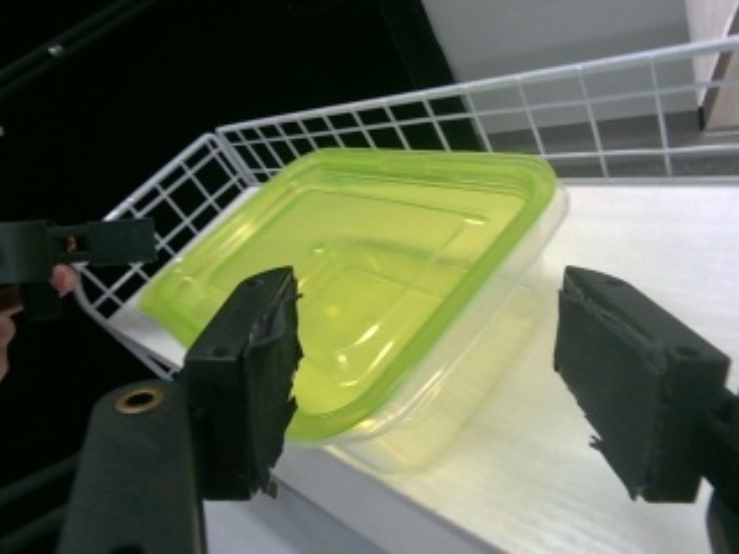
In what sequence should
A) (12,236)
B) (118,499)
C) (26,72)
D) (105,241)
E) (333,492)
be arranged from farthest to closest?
(26,72), (333,492), (105,241), (12,236), (118,499)

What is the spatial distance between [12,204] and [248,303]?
4.088 ft

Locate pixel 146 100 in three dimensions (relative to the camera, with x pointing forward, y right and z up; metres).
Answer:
(1.219, -0.535, 0.426)

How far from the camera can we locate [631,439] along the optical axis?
0.078m

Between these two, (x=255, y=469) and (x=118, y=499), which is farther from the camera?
(x=255, y=469)

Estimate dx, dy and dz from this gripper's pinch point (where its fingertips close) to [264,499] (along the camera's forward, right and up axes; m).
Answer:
(0.324, -0.103, -0.187)

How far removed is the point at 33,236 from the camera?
0.196 m

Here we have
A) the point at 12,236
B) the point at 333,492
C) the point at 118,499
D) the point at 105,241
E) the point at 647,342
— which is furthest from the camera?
the point at 333,492

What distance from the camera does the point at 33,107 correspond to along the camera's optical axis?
1081 mm

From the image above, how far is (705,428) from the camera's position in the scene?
0.070 m

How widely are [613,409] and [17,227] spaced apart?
20.9 cm

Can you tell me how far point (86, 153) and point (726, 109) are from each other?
69.28 inches

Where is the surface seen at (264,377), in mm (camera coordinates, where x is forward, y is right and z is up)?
(80, -17, -16)

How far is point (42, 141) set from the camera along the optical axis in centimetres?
110.0

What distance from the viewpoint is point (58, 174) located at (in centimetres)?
112.8

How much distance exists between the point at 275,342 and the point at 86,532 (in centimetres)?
4.1

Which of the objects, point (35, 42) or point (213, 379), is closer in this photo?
point (213, 379)

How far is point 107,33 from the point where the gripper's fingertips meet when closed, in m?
1.313

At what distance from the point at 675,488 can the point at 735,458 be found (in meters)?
0.013

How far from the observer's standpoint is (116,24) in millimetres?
1148

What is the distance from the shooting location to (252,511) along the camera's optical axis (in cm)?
43.4

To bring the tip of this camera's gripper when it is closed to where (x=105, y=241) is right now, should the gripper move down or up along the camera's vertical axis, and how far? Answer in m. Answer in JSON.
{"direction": "up", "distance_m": 0.025}

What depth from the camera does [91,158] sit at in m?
1.164

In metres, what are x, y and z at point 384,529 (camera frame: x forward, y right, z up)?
(0.350, 0.011, -0.177)

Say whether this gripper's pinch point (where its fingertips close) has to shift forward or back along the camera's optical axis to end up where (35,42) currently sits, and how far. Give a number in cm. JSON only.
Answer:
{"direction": "forward", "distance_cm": 96.0}

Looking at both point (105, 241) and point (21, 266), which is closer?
point (21, 266)

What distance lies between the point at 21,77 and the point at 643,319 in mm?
1313
